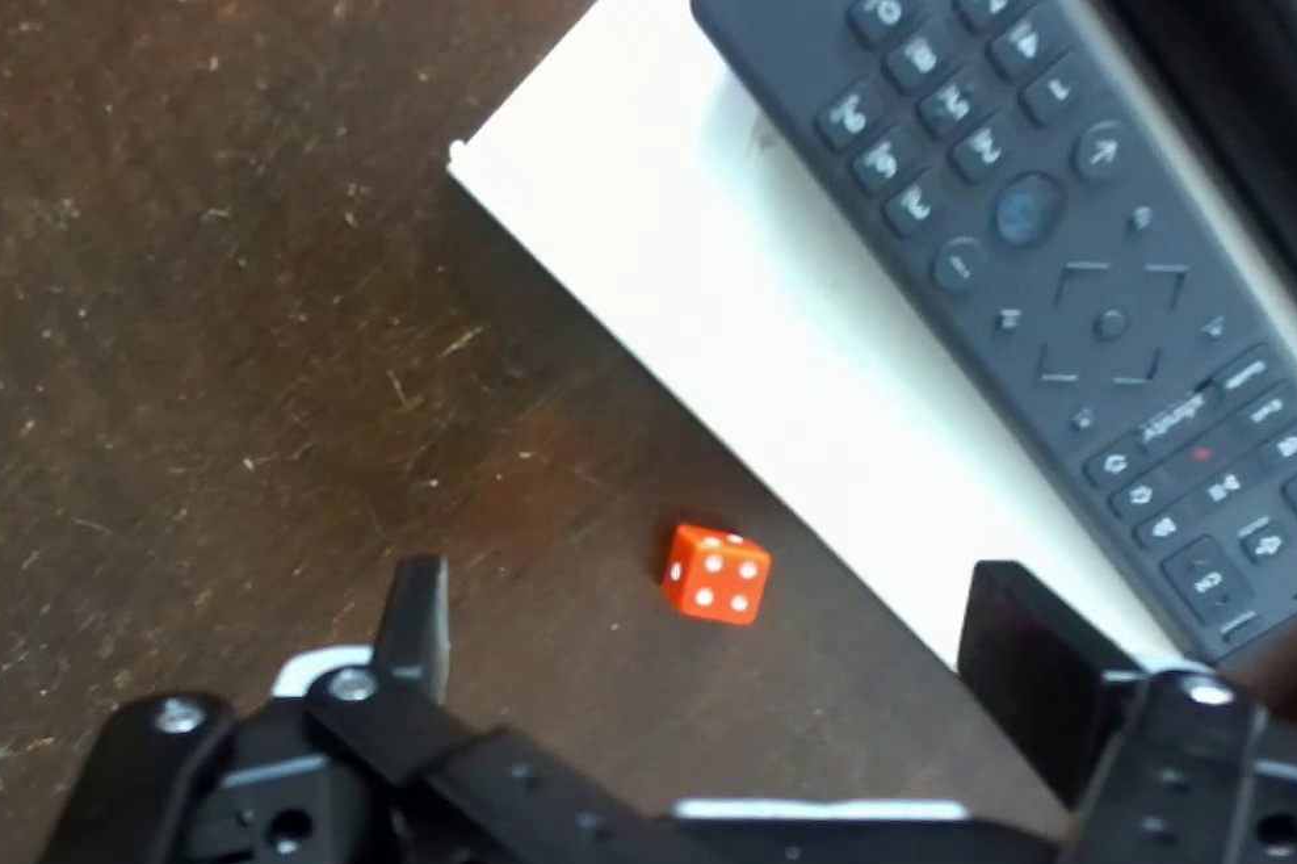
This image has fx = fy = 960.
Input: Tell me how far into the scene the orange die seen at (717, 573) sits, measured from the camera. A rough figure will do.
Output: About 19 cm.
Input: I'm wondering whether the orange die seen at (717, 573) is less wide than 1 cm.
Output: No.
Input: Checking: how far is the white notepad seen at (657, 264) from my camera right now? A rough figure will do.
Output: About 19 cm.
